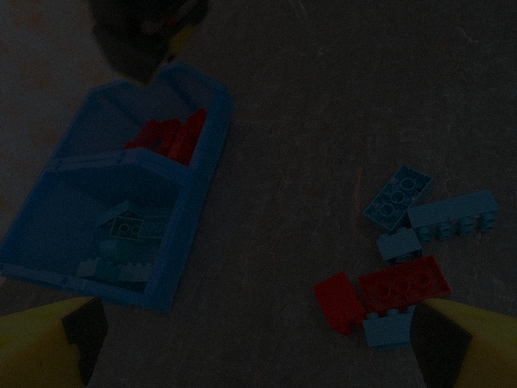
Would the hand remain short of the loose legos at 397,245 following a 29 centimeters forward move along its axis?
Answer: Nope
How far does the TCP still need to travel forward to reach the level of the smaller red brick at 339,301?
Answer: 13.1 centimeters
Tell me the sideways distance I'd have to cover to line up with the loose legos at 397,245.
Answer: Right: 11.6 centimeters
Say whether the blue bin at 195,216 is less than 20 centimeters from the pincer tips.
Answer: Nope
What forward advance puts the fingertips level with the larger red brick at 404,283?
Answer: 13.5 centimeters
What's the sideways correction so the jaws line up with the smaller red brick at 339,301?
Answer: Right: 6.8 centimeters
